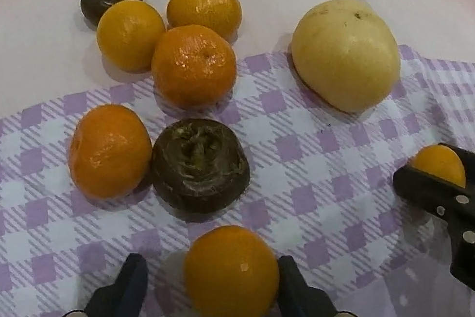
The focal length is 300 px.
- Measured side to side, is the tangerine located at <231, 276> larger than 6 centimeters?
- no
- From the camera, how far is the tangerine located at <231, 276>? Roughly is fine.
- 10 centimeters
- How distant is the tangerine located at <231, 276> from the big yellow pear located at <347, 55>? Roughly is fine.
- 11 centimeters
